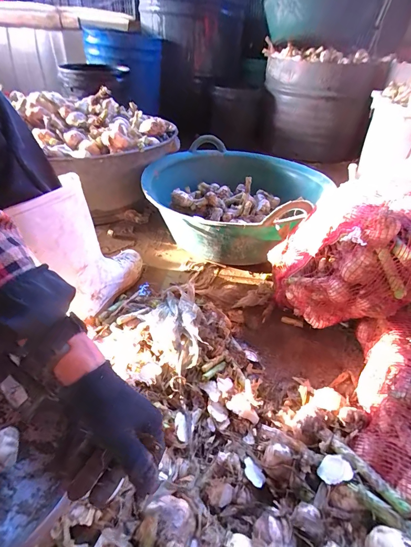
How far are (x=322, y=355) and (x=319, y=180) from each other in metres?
0.546

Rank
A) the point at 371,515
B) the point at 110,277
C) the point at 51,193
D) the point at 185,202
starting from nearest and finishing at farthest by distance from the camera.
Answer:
the point at 371,515 < the point at 51,193 < the point at 110,277 < the point at 185,202

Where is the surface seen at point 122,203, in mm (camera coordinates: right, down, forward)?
(-226, -192, 837)

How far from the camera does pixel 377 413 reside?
434mm

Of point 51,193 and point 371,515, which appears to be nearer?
point 371,515

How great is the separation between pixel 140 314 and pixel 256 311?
268 mm

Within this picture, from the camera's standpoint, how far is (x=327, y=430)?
1.441 feet

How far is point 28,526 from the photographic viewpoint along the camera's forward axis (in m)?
0.357

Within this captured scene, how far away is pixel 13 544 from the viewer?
0.341m

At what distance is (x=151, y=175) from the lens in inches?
33.52

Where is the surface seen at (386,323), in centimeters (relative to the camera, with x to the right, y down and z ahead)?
(31.6, 8.7, 53.5)

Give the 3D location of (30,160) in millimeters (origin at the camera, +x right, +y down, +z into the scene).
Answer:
(-258, -166, 451)

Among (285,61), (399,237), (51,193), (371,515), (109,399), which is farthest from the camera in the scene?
(285,61)

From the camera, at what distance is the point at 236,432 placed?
0.485m

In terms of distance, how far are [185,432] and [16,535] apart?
22.2 cm

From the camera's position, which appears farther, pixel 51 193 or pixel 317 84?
pixel 317 84

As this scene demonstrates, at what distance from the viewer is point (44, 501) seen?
37.7cm

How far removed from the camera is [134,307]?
0.636 m

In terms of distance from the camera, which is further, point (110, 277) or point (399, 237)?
point (110, 277)

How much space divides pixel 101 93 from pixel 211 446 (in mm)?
1108

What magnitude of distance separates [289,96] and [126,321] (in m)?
1.415

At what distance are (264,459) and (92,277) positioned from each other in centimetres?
42.1

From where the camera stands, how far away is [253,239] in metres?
0.740
